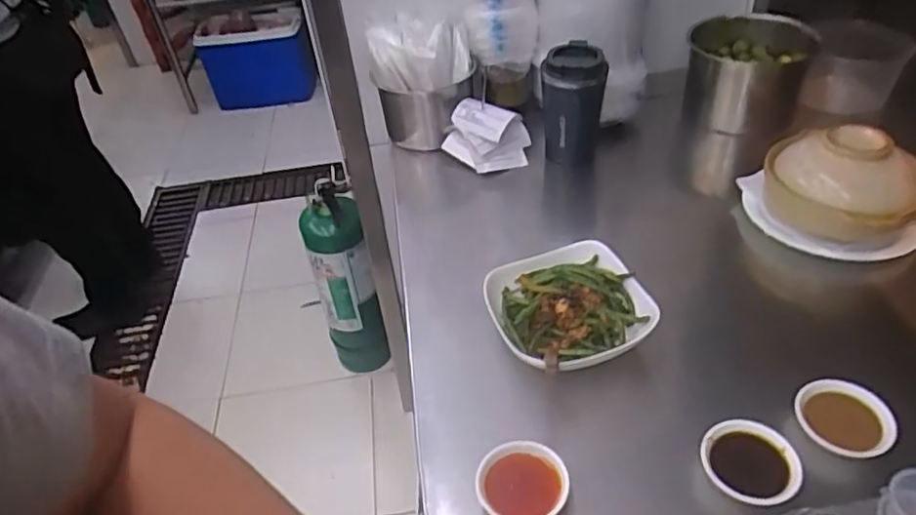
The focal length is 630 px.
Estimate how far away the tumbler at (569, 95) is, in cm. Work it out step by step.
Opposite edges: (579, 40), (557, 163)
True size ≈ 17.0 cm
Size in the image = √((579 − 557)² + (163 − 40)²) = 125 px
Distance from the camera = focal length × true size / size in the image = 630 × 17.0 / 125 = 85.7 cm
